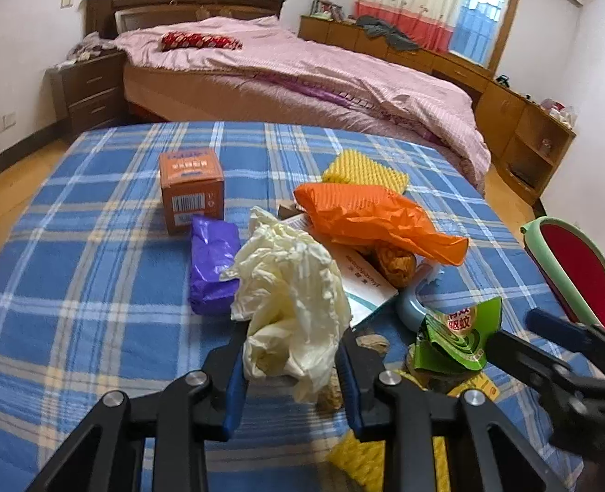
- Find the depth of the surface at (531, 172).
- 196.9cm
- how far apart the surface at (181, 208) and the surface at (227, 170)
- 9.7cm
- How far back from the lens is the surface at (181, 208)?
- 18.1cm
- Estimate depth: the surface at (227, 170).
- 26.5cm
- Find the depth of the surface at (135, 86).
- 120.7cm
